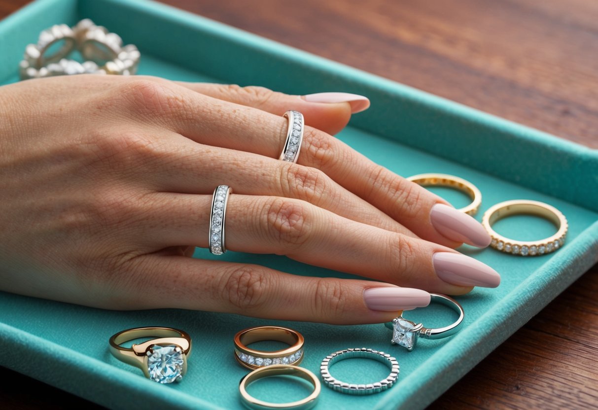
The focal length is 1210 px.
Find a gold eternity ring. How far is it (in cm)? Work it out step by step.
Pixel: (528, 210)
Opposite edges: (482, 222), (566, 232)
Apparent span = √((566 - 482)² + (232 - 222)²) = 85 px
True span ≈ 2.4 cm
Depth = focal length · true span / apparent span = 1210 · 2.4 / 85 = 34.2 cm
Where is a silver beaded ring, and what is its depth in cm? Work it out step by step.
Pixel: (359, 387)
Opposite edges: (320, 371), (398, 371)
Apparent span = 398 - 320 = 78 px
True span ≈ 1.9 cm
Depth = focal length · true span / apparent span = 1210 · 1.9 / 78 = 29.5 cm
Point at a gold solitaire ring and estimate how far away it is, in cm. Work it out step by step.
Pixel: (154, 352)
Opposite edges: (110, 342), (186, 359)
Apparent span = √((186 - 110)² + (359 - 342)²) = 78 px
True span ≈ 1.9 cm
Depth = focal length · true span / apparent span = 1210 · 1.9 / 78 = 29.5 cm
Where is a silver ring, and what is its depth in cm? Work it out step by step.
Pixel: (418, 330)
Opposite edges: (390, 339), (463, 311)
Apparent span = √((463 - 390)² + (339 - 311)²) = 78 px
True span ≈ 1.9 cm
Depth = focal length · true span / apparent span = 1210 · 1.9 / 78 = 29.5 cm
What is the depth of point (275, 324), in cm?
31.0
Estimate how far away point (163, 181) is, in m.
0.320
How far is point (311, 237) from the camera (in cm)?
31.2
